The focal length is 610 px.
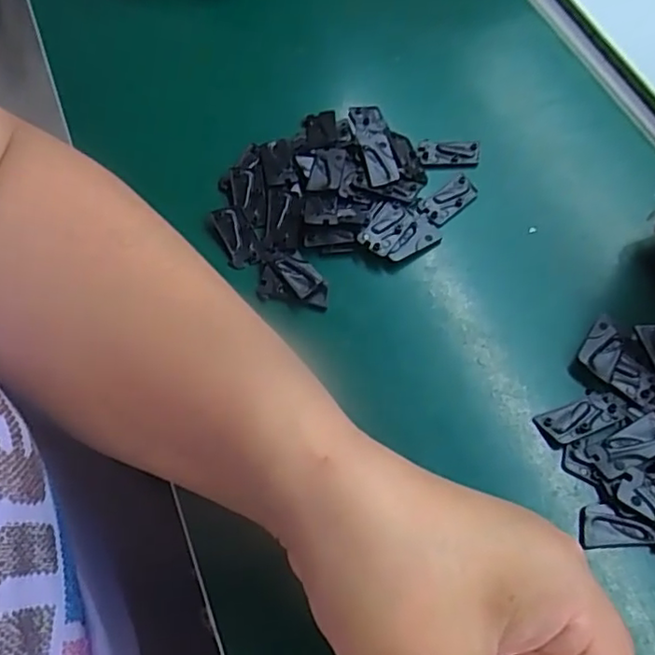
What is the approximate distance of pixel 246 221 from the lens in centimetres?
31.0

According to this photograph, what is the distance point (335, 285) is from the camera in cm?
29.7

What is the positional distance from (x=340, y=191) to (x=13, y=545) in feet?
0.687

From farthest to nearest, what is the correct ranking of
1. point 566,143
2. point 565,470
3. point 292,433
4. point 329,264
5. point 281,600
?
point 566,143 → point 329,264 → point 565,470 → point 281,600 → point 292,433

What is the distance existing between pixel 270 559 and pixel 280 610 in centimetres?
1.9

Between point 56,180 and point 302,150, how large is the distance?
13.2 centimetres

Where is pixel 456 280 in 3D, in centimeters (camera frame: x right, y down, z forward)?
(6.3, -2.3, 29.7)

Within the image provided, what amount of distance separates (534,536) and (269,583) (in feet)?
0.347

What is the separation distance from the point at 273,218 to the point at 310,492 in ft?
0.557

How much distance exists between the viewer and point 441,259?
30.5cm

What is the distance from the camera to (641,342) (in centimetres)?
28.0

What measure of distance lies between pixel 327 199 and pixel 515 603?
20.2 cm

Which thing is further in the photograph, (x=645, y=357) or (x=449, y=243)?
(x=449, y=243)

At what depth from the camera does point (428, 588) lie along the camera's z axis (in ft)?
0.536

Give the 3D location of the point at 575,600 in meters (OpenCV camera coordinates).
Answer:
(0.071, 0.078, 0.175)

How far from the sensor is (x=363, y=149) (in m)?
0.320

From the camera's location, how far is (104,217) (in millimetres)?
234

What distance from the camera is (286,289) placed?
0.294 meters

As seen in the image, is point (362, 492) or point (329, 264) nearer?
point (362, 492)

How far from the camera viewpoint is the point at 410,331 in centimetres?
28.8

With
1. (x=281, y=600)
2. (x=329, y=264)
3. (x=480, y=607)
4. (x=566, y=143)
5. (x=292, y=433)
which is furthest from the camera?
(x=566, y=143)

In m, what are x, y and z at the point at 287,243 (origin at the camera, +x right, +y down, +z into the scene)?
(-0.020, -0.042, 0.303)

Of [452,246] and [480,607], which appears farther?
[452,246]
